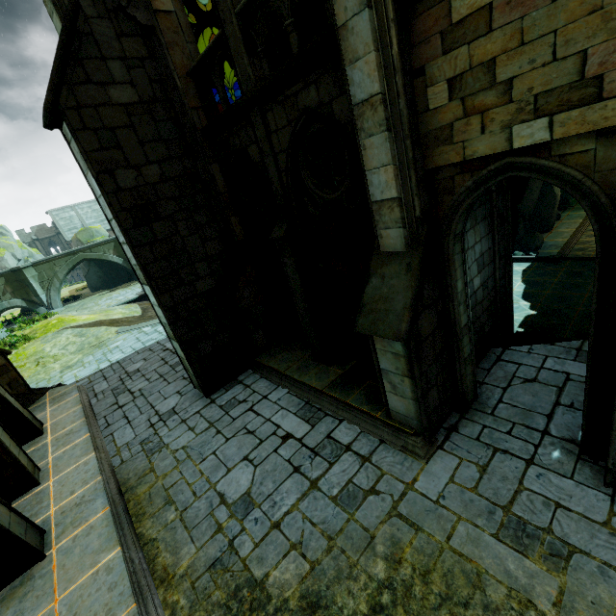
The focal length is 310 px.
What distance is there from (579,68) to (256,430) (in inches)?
305

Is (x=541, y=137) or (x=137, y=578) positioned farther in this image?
(x=137, y=578)

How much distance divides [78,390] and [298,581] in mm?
11227

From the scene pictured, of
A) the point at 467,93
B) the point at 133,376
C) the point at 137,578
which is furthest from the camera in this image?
the point at 133,376

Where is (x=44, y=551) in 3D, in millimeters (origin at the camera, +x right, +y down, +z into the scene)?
(-4724, 4361, 5527)

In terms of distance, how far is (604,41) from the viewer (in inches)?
110

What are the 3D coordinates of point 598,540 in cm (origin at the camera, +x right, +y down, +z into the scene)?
(359, 288, 381)

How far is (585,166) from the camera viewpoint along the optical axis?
10.8 feet

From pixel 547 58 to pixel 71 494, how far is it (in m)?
10.5

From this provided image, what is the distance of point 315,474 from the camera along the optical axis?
5.74 metres

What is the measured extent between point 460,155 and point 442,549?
5.28m

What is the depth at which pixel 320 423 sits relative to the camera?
687 centimetres

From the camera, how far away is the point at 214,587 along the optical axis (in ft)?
14.8

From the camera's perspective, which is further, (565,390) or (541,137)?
(565,390)

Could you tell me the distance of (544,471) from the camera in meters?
4.69

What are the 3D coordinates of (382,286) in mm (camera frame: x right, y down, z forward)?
(1199, -348, 4949)

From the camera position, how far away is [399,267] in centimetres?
478

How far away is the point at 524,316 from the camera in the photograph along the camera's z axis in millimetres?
12555

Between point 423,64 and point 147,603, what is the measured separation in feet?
27.3

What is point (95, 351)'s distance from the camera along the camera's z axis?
51.6 ft

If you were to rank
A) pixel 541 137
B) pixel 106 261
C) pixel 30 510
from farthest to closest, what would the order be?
pixel 106 261, pixel 30 510, pixel 541 137

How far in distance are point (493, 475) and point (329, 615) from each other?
10.1ft

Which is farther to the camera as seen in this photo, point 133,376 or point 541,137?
point 133,376
